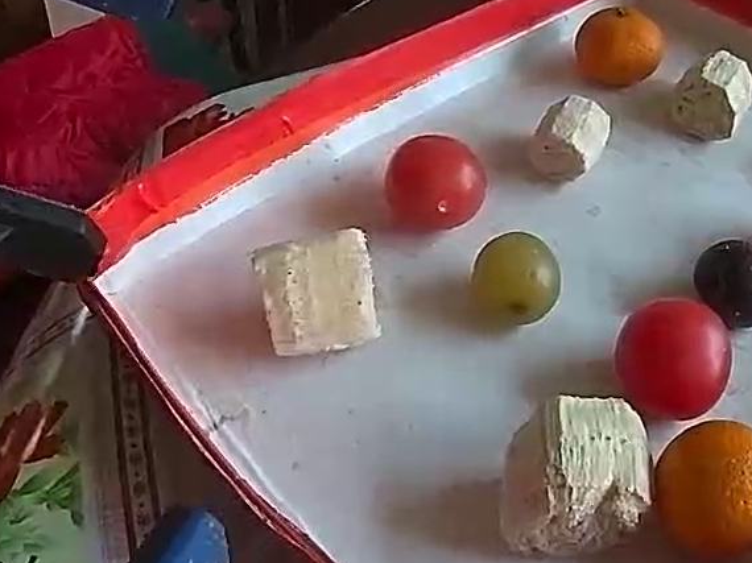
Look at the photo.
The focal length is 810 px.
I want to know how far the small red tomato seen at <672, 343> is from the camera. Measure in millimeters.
About 209 millimeters from the camera.
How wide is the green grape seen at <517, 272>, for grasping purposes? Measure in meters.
Something like 0.026 meters.
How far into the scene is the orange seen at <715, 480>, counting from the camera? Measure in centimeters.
I'd say 17.7 centimeters.
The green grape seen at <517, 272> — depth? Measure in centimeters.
About 22.8 centimeters from the camera.
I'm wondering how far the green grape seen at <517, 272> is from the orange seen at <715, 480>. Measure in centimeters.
roughly 8.3 centimeters
